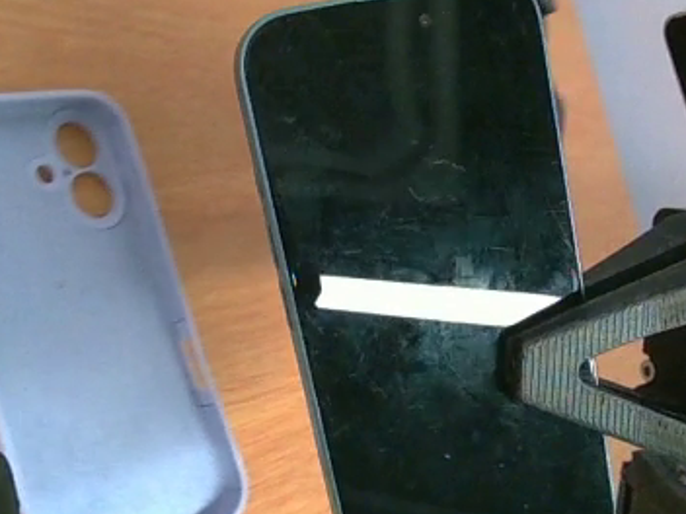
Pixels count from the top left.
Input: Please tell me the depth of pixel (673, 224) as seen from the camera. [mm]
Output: 214 millimeters.
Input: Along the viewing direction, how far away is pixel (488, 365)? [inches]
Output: 7.1 inches.
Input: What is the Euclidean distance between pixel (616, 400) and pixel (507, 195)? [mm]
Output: 54 millimeters.
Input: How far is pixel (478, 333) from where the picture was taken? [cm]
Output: 18.0 centimeters.
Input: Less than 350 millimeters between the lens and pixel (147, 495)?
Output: Yes.
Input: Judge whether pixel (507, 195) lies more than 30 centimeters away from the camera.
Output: No.
